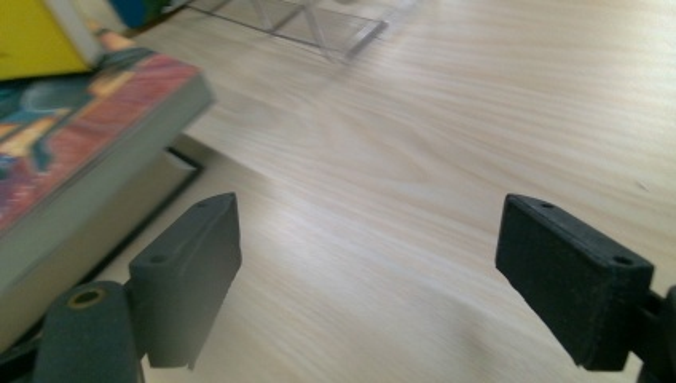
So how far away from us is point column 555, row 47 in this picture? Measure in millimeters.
209
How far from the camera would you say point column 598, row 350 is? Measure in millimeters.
68
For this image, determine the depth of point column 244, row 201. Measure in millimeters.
182
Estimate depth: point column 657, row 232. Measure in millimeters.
140
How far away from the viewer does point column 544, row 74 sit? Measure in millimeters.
198
